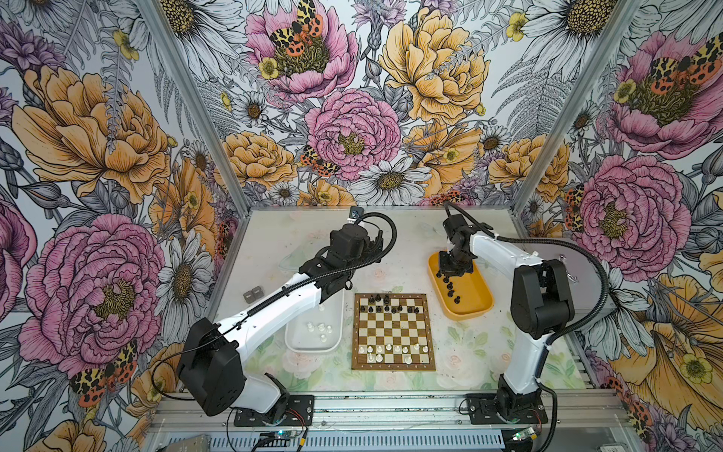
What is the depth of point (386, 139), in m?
1.042
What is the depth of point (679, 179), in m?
0.632
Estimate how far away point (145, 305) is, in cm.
72.2
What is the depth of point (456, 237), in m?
0.750
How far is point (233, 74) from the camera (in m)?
0.874
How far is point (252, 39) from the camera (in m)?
0.807
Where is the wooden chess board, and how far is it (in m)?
(391, 332), 0.879 m
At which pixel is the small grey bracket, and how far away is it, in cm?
(256, 291), 96.2 cm
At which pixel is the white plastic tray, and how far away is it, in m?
(319, 329), 0.887 m
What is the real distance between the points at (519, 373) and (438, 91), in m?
0.828
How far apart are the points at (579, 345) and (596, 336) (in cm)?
8.0
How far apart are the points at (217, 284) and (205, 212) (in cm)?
27.2
